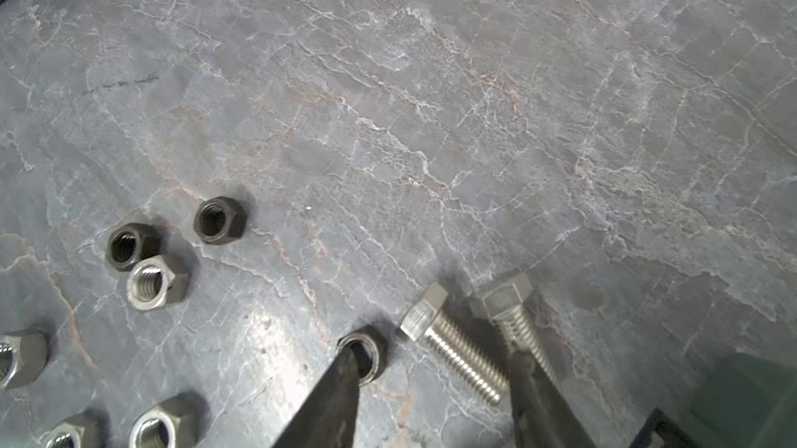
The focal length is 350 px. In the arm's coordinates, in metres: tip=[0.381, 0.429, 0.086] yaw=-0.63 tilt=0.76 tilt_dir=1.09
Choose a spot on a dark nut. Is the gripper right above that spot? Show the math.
Dark nut: at (367, 352)
Spot straight below the gripper: (446, 342)
Offset right in the picture ≈ -0.037 m
Offset up in the picture ≈ -0.006 m
Picture right, in the arm's axes = (cos(yaw), sin(yaw)) = (cos(-0.63), sin(-0.63)) = (0.808, -0.589)
Picture up, in the arm's axes = (-sin(yaw), cos(yaw)) = (0.589, 0.808)
Move = offset right * picture right + offset up * picture up = -0.037 * (0.808, -0.589) + (-0.006) * (0.589, 0.808) = (-0.033, 0.017) m
New position = tip + move = (0.381, 0.429) + (-0.033, 0.017) = (0.348, 0.446) m
Length of the move = sqrt((-0.033)^2 + 0.017^2) = 0.037 m
Lined up (within 0.02 m)? 0.037 >= 0.02, so no
